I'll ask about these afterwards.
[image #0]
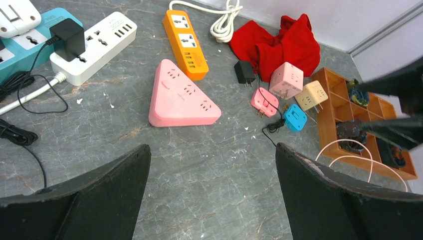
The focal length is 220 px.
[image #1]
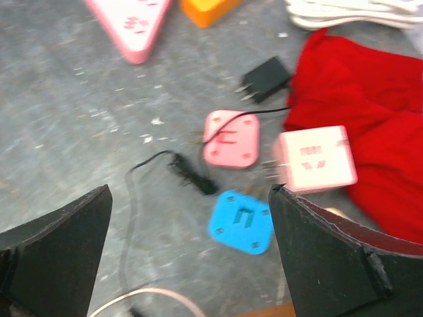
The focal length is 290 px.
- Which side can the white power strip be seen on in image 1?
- right
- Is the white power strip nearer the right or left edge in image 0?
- left
